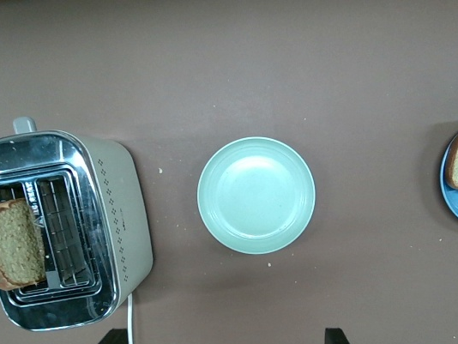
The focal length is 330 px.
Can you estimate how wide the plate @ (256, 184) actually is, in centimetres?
Approximately 20cm.
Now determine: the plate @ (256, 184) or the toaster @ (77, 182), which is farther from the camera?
The plate.
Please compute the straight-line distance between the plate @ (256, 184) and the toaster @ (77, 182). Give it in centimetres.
Approximately 28cm.
